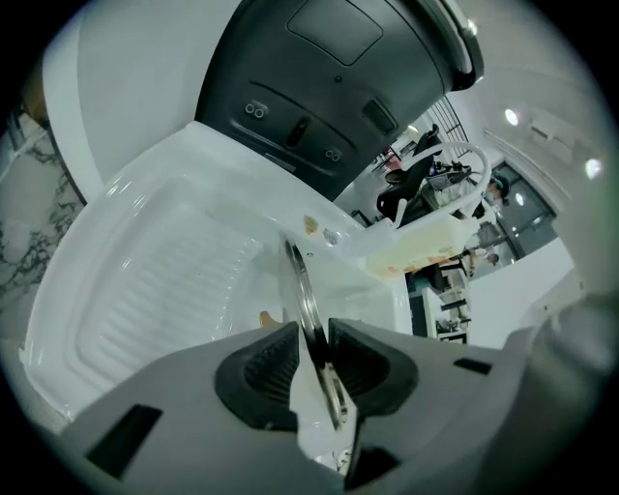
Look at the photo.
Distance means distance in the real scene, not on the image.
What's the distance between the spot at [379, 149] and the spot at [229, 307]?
Straight-line distance, the spot at [379, 149] to the spot at [229, 307]: 0.525 m.
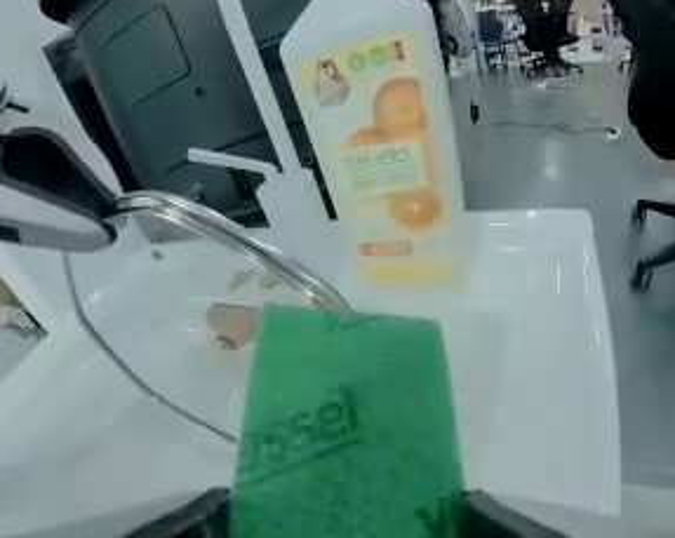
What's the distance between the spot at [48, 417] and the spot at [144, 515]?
Straight-line distance, the spot at [48, 417] to the spot at [144, 515]: 0.484 m.
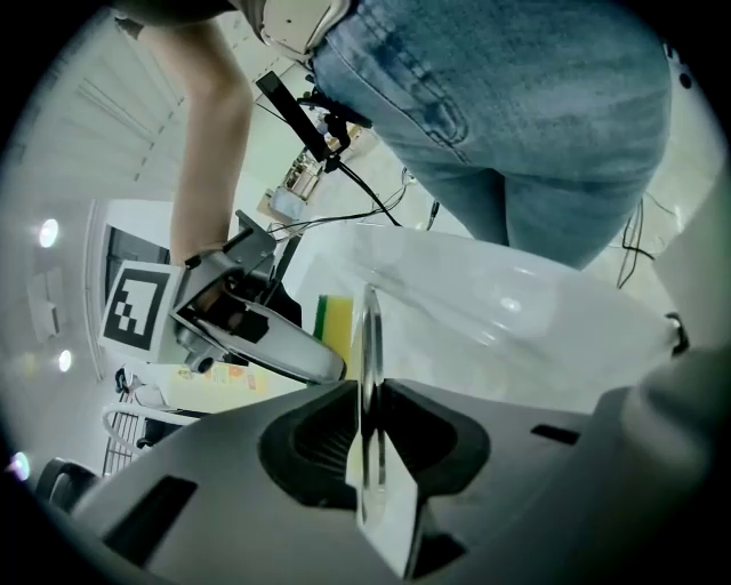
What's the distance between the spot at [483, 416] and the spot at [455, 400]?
Straight-line distance, the spot at [483, 416] to the spot at [455, 400]: 0.019 m.
